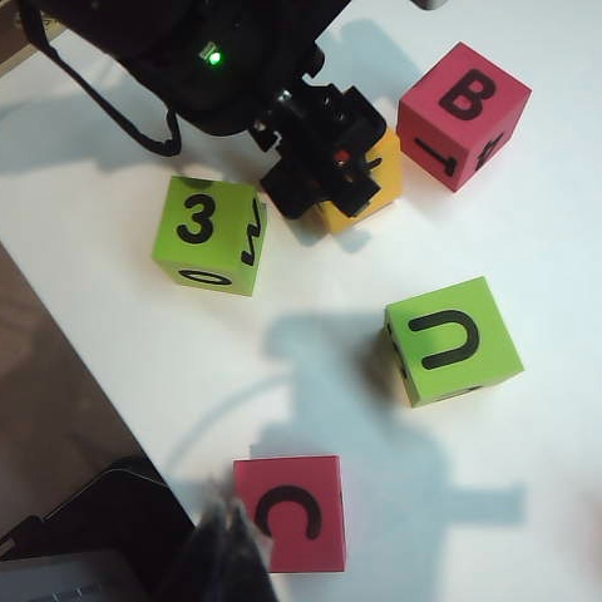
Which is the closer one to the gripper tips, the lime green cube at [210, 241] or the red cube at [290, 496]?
the red cube

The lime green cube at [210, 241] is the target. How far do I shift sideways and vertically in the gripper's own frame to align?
left: 3.4 cm; down: 5.5 cm

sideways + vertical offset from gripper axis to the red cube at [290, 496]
right: 1.2 cm; down: 14.1 cm

